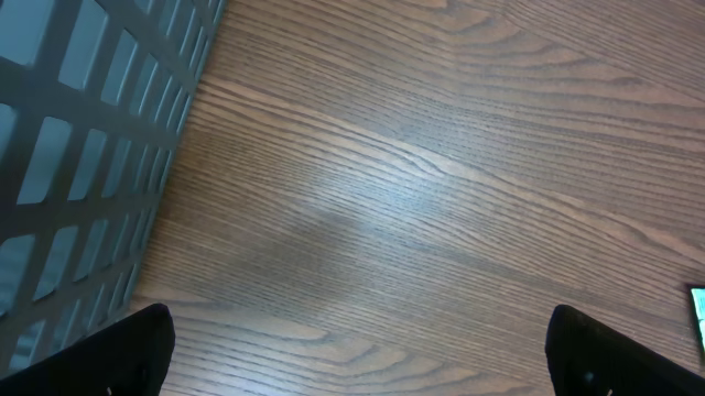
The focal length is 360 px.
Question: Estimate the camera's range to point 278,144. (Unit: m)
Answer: Depth: 0.277 metres.

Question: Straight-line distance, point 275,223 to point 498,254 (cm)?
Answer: About 18.4 centimetres, straight-line.

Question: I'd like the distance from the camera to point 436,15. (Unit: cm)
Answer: About 28.8 centimetres from the camera.

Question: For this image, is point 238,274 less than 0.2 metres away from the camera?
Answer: no

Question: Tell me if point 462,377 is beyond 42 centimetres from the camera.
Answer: no

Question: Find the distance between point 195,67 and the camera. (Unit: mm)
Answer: About 235 millimetres.

